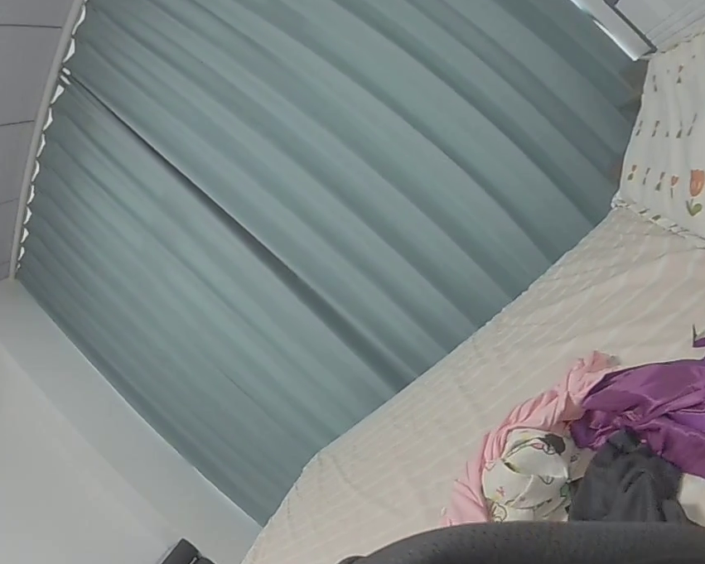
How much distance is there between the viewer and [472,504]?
0.48m

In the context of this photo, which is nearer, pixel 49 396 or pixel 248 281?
pixel 248 281

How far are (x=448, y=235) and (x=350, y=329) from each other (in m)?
0.64

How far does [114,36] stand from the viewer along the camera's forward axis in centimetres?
192.5

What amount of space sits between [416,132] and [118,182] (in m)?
1.65

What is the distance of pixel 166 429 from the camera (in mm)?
2780

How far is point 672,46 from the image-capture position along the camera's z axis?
83.3cm

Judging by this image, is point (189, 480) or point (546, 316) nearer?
point (546, 316)

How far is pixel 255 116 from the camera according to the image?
6.019 ft

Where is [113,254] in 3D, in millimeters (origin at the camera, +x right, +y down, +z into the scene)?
(-1451, -202, 2416)

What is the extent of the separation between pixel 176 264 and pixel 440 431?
1800mm

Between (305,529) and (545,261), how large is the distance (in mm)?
1310

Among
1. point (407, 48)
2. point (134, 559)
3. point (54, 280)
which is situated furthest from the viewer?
point (54, 280)

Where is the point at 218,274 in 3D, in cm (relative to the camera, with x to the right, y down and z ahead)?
(-69.4, -4.8, 218.0)

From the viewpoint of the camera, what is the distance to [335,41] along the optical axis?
5.328 ft

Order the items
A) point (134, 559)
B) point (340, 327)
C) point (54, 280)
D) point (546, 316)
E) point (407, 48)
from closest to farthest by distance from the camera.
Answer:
1. point (546, 316)
2. point (407, 48)
3. point (340, 327)
4. point (134, 559)
5. point (54, 280)

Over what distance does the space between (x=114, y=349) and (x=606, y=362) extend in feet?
9.66

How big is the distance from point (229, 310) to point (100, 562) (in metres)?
1.96

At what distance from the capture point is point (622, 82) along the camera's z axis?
4.412ft

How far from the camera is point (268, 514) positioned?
271.0cm

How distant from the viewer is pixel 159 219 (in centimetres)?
220.0

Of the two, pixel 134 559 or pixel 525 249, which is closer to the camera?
pixel 525 249

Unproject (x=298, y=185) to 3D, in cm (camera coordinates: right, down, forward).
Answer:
(-23.2, -42.5, 187.4)
